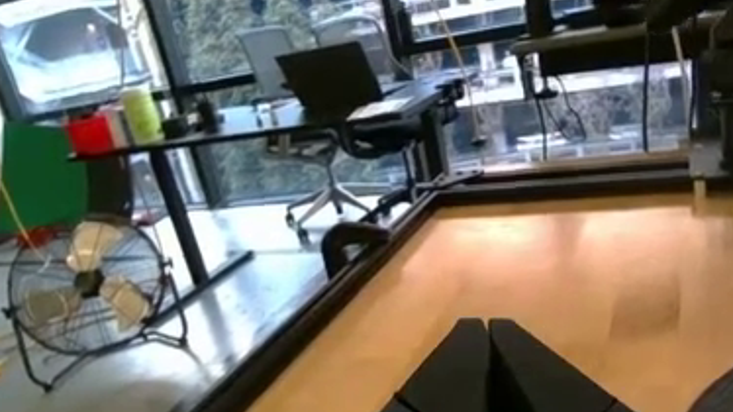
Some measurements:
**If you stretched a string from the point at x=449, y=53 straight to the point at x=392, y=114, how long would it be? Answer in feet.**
~5 feet.

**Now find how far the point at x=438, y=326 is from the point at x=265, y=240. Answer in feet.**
~10 feet.

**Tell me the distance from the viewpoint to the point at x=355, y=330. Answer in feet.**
~2 feet.

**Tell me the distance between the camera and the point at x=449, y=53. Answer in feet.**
~11 feet.

